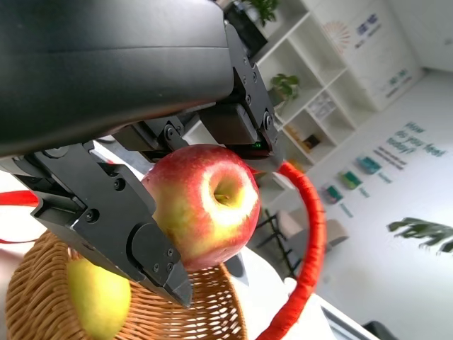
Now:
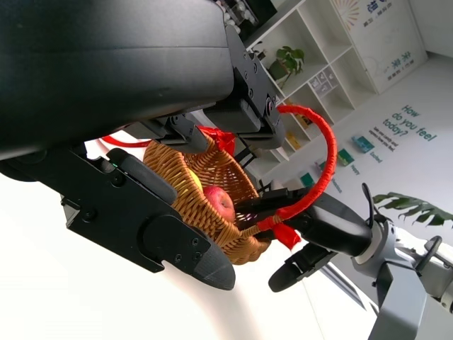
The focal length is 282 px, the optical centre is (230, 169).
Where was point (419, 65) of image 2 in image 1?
[417, 81]
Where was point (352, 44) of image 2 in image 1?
[346, 66]
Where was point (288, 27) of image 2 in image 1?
[281, 56]
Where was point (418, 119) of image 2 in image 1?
[424, 135]
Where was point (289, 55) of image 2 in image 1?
[285, 82]
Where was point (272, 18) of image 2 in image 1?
[264, 48]
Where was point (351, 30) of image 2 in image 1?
[343, 52]
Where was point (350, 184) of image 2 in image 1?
[360, 208]
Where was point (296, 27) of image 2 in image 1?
[289, 54]
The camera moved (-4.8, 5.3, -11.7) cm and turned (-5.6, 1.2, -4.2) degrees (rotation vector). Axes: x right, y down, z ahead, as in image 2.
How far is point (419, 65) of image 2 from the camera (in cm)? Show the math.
Same point in image 1: (417, 81)
Lens distortion: small
With the camera's turn undone = (417, 81) rotated by (5.6, -1.2, 4.2) degrees = (422, 65)
Disparity in x = 422 - 419 = 3 px, too small to triangulate
Depth by eye ≈ 356.2 cm
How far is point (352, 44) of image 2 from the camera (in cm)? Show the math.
Same point in image 1: (346, 66)
Lens distortion: small
With the camera's turn undone = (346, 66) rotated by (5.6, -1.2, 4.2) degrees = (352, 44)
Disparity in x = 352 - 352 = 0 px, too small to triangulate
Depth by eye ≈ 335.0 cm
